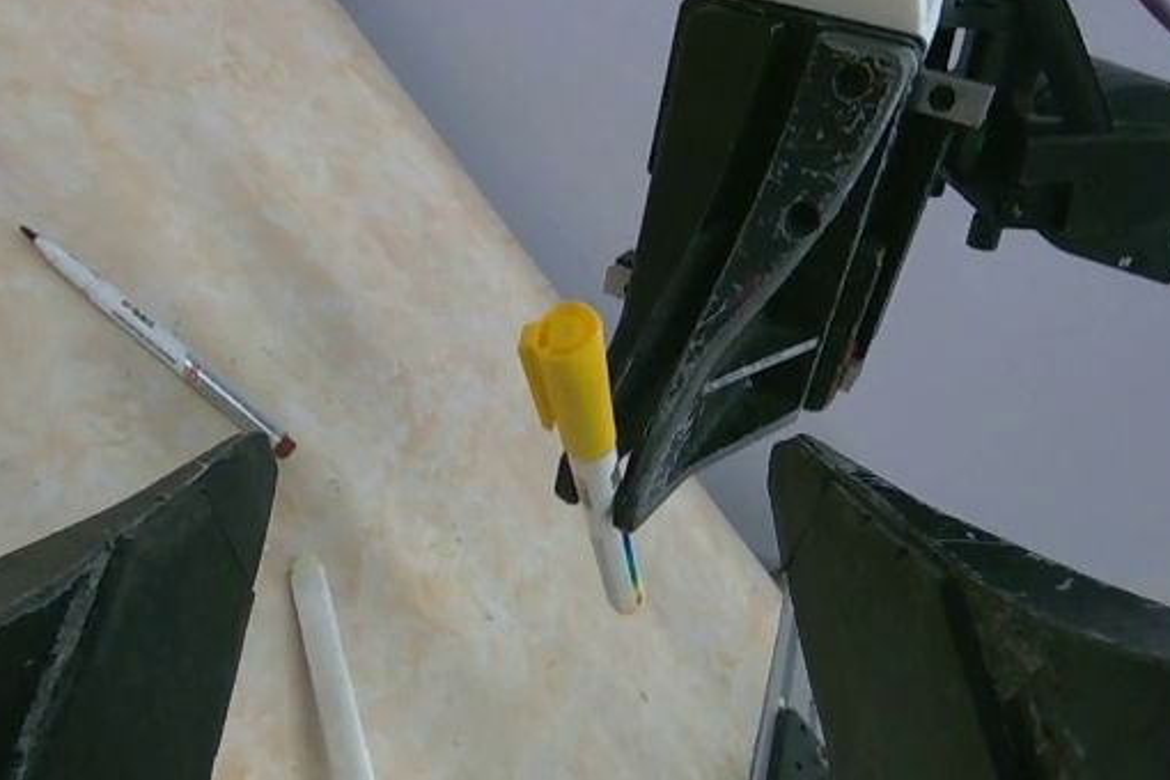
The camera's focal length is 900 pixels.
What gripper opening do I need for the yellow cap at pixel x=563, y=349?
1.4 cm
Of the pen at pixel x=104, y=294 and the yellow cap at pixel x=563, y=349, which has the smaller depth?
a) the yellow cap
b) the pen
a) the yellow cap
